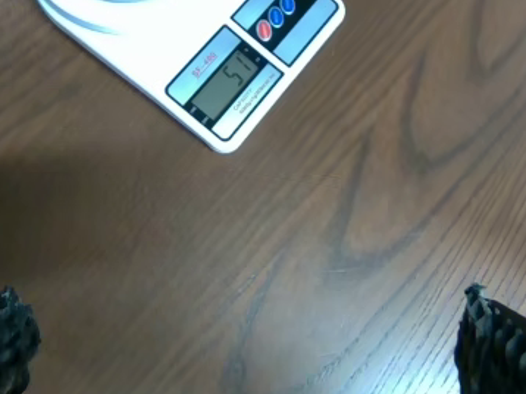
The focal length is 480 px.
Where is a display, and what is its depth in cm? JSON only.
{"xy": [219, 91], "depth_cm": 33.0}
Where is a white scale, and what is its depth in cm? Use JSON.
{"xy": [212, 44], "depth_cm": 33.5}
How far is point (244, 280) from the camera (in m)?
0.314
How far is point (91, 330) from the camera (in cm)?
29.5
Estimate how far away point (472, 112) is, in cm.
37.0
